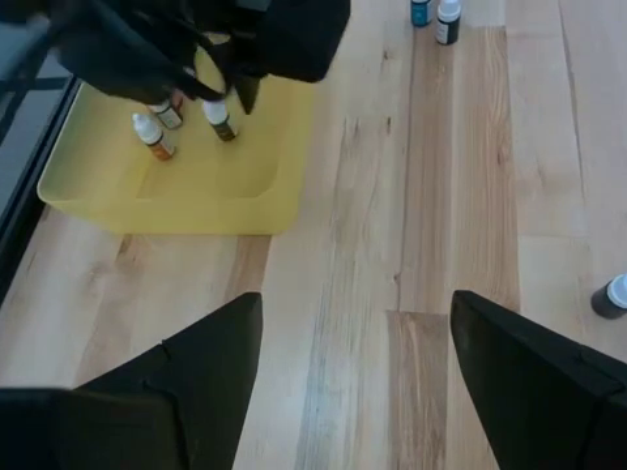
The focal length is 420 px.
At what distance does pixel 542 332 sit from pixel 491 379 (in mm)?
14

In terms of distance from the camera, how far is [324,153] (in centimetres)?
34.9

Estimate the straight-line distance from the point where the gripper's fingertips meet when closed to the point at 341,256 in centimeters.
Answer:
19.7

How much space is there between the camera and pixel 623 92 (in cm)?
31.3

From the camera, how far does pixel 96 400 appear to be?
0.139ft

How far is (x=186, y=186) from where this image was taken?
0.37 metres

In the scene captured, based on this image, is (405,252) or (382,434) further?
(405,252)

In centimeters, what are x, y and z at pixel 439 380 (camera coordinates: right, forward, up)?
(7.8, 25.7, -8.9)

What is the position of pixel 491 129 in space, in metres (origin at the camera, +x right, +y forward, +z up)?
(0.138, 0.324, 0.081)

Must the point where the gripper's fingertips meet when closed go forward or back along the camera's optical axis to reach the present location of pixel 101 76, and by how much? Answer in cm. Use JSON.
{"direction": "forward", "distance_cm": 9.6}

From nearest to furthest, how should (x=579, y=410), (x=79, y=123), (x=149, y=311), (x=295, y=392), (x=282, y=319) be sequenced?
(x=579, y=410) < (x=295, y=392) < (x=282, y=319) < (x=149, y=311) < (x=79, y=123)

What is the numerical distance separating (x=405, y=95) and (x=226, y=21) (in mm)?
172

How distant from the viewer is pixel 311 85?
1.234 feet

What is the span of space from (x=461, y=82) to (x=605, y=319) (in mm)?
210

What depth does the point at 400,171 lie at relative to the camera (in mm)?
326

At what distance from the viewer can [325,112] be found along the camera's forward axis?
367 millimetres

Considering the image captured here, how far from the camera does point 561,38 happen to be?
34.7 cm

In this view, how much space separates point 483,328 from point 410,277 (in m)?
0.20

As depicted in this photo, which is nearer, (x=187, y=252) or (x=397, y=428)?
(x=397, y=428)

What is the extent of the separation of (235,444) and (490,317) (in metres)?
0.06

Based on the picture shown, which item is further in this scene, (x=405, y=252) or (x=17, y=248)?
(x=17, y=248)

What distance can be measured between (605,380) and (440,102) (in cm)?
32.0

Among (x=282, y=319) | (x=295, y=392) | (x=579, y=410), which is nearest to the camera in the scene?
(x=579, y=410)

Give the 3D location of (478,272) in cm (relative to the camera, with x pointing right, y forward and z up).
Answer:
(11.0, 28.0, -2.5)

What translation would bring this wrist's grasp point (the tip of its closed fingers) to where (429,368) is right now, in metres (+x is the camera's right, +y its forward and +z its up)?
(0.060, 0.152, -0.063)

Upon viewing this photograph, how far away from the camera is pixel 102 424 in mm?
43

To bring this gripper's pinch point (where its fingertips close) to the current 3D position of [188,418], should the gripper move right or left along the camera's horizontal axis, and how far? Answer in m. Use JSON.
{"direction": "left", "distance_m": 0.031}
